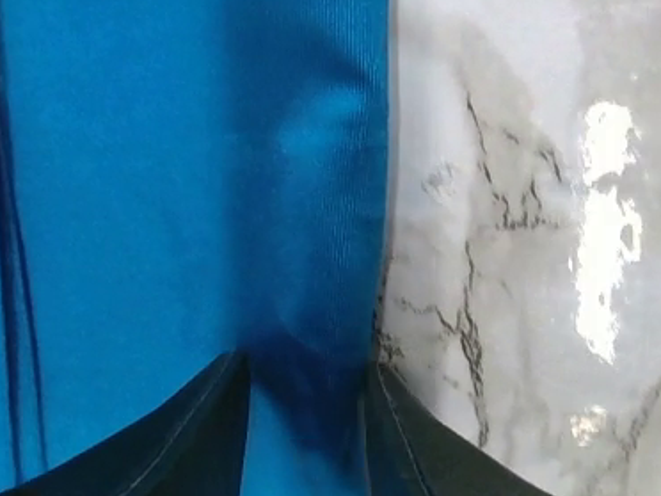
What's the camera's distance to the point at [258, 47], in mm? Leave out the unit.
134
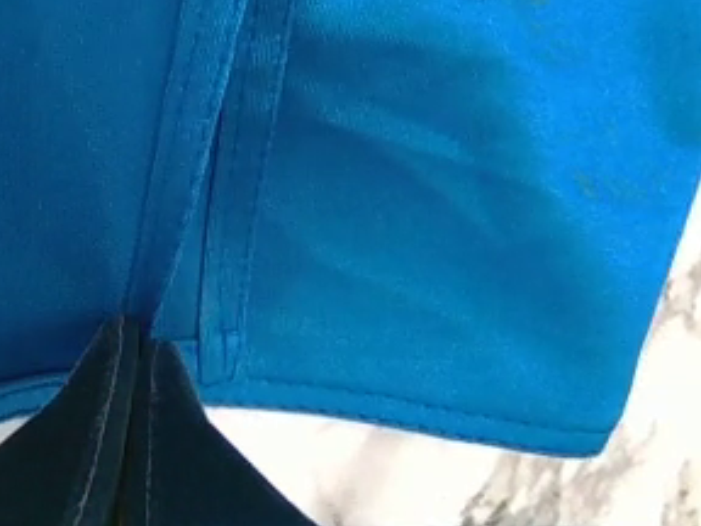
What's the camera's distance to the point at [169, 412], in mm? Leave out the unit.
105
